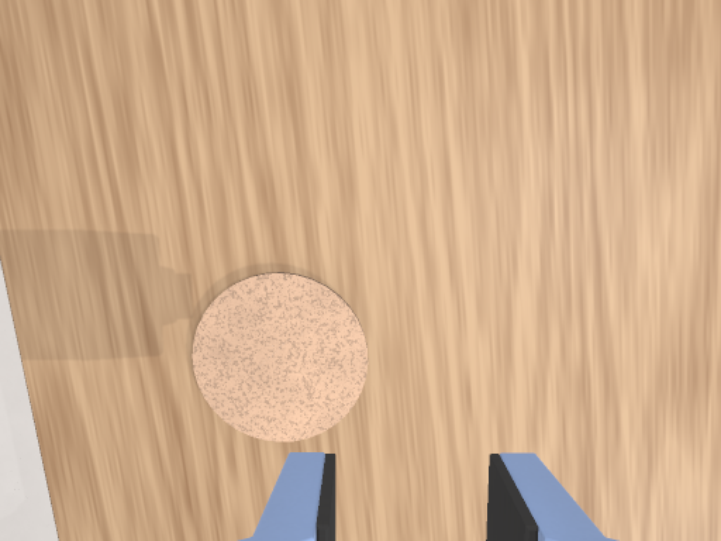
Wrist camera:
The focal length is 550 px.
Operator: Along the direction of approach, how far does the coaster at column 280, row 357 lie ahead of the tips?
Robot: 212 millimeters.
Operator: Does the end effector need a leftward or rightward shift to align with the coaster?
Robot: Left.
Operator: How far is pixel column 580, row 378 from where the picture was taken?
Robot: 322 millimeters.
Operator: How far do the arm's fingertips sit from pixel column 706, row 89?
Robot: 296 millimeters.
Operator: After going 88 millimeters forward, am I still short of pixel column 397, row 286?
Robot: Yes.
